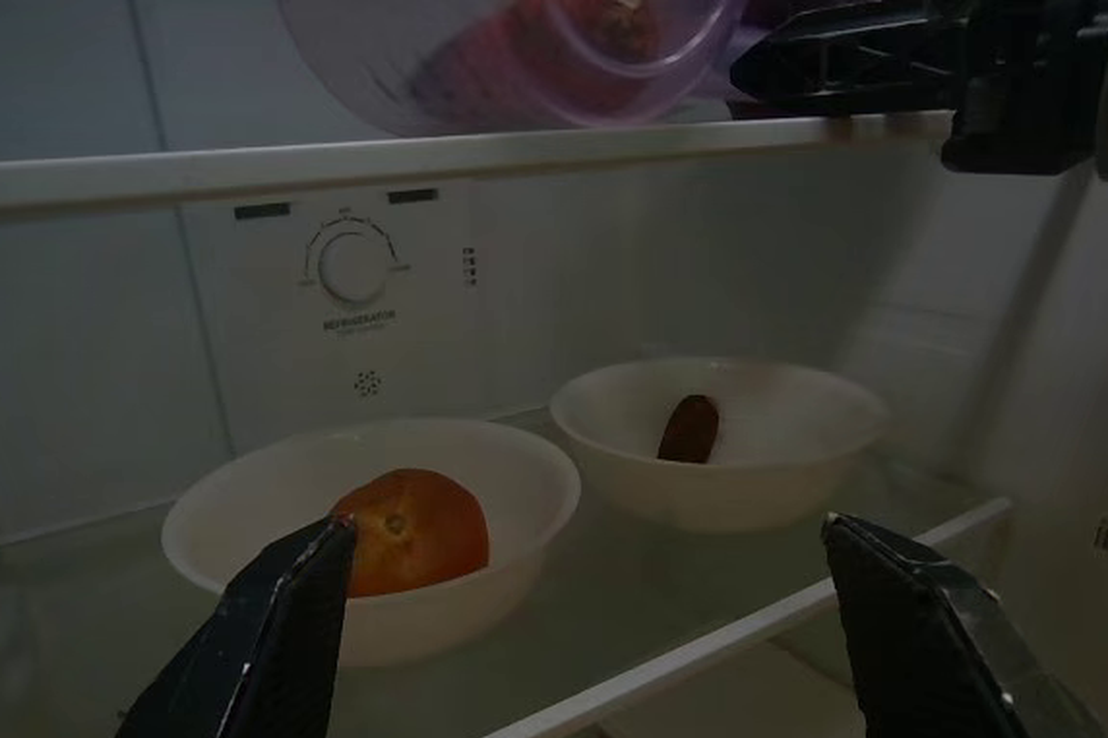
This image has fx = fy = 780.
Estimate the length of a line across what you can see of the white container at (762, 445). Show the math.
Real span ~ 13.3 cm
Edge pixels: (570, 445), (868, 445)
Span in the image = 868 - 570 = 298 px
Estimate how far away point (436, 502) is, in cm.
29.8
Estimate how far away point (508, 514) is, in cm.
34.4
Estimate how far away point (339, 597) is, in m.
0.095
